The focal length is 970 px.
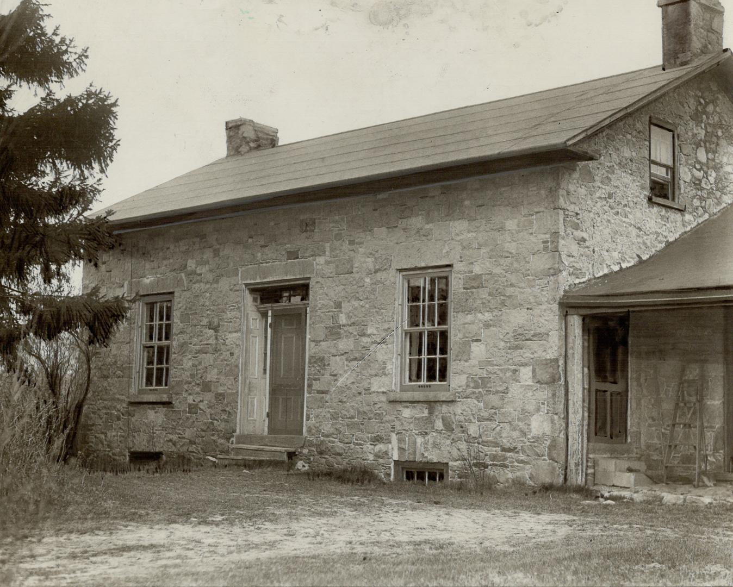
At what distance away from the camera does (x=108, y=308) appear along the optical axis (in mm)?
12625

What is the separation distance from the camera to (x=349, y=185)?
43.9 feet

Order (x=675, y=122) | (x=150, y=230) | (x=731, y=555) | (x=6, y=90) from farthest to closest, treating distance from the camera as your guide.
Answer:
(x=150, y=230)
(x=675, y=122)
(x=6, y=90)
(x=731, y=555)

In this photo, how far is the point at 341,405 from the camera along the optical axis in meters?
13.4

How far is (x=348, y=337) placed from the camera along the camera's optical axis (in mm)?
13516

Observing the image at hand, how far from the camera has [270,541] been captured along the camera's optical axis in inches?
298

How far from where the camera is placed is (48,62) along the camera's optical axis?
12.2 metres

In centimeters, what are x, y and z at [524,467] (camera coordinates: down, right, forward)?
(207, 188, 1156)

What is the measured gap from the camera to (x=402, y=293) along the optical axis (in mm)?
13109

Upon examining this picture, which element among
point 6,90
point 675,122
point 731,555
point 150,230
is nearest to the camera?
point 731,555

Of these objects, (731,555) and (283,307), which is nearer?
(731,555)

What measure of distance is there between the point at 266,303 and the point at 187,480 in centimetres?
380

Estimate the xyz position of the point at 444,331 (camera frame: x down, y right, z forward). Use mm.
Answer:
(503, 1024, 12773)

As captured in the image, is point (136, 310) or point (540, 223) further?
point (136, 310)

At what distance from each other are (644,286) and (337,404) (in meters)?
4.51

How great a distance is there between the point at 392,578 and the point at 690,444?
8.02 metres

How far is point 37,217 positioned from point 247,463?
462 centimetres

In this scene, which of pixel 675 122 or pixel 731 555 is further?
pixel 675 122

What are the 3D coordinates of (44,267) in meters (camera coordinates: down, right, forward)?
(-0.32, -3.89, 11.75)

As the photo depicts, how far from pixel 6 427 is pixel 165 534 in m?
1.71

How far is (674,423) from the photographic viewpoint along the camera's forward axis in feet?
42.1

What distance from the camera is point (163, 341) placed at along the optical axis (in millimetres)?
16266

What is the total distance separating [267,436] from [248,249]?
113 inches
